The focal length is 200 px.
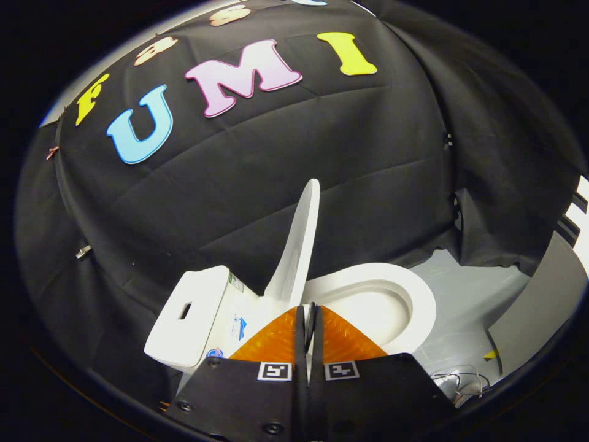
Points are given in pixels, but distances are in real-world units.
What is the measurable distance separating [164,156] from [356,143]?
2.340 ft

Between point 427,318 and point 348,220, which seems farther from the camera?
point 348,220

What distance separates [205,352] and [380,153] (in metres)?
0.884

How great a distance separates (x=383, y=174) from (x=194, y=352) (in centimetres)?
88.1

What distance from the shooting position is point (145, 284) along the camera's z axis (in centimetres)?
80.6

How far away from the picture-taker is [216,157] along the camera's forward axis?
638mm

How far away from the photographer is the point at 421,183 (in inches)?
30.25

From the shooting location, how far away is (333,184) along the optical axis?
73.2cm

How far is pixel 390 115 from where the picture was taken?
0.625 meters

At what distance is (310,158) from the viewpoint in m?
0.682

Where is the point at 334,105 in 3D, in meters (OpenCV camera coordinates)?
(0.134, -0.478, 0.599)

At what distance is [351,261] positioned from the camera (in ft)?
2.981

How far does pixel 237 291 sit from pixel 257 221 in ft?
1.061

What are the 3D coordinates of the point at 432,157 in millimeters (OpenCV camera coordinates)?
(620, -343, 715)

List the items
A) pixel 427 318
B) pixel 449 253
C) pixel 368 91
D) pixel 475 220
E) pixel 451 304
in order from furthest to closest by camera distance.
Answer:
1. pixel 449 253
2. pixel 475 220
3. pixel 451 304
4. pixel 368 91
5. pixel 427 318

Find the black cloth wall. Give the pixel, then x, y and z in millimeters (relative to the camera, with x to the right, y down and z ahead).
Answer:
[279,172], at (-54, -197, 690)

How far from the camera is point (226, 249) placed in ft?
2.586

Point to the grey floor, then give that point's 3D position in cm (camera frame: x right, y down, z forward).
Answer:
(462, 294), at (82.4, 41.1, 66.3)

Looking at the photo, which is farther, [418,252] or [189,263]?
[418,252]

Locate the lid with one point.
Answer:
(297, 245)
